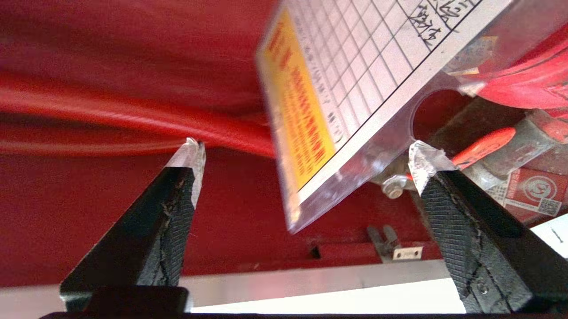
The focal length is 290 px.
So how far away from us is point (x=37, y=211) in this picture (meters)?

0.189

Depth of point (x=277, y=188) from the viewer (meters)?

0.295

Guess how far point (x=407, y=268) is from the lens. Give it in meters.

0.282

